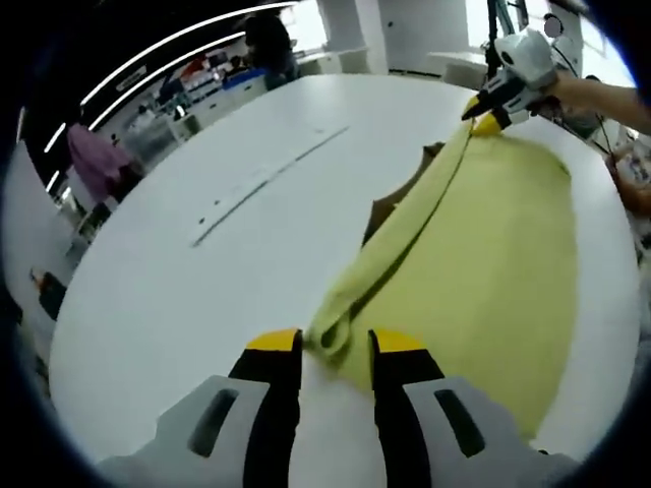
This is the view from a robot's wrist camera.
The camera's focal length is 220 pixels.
**How far from the camera would you say the brown template located at (392, 204) is in mm? Just the number.**
196

**Compute the depth of the white table located at (184, 296) in camera coordinates. Use mm. Just the number.**
184

**Any idea how far the brown template located at (392, 204) is from the white table located at (184, 296) in mm? Just the number.**
235

**For this image, is the yellow garment located at (499, 253) less than 200 mm away from the camera? Reply YES or NO.**
YES

**Does the camera see the surface at (188, 188) from a shorter distance than the surface at (216, 149)? Reply YES or NO.**
YES

**Which of the surface at (471, 222) or the surface at (331, 386) is the shorter distance from the camera?**
surface at (331, 386)

